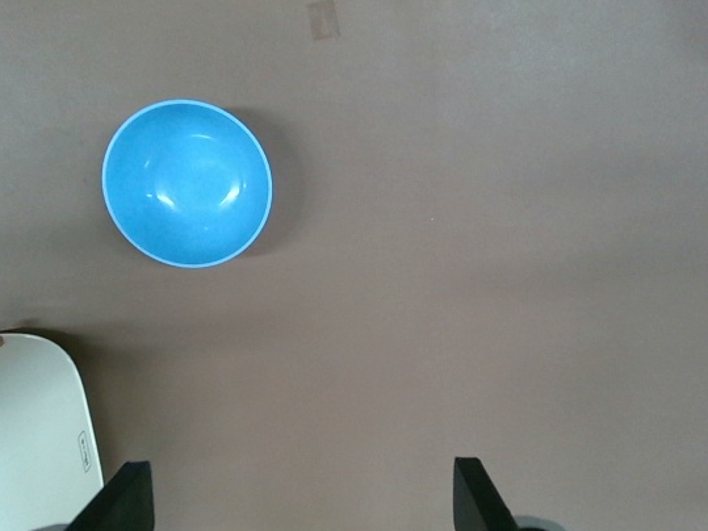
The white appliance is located 0.32 m from the end effector's fingertips.
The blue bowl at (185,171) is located 0.35 m from the end effector's fingertips.
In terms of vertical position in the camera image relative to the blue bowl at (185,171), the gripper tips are further down.
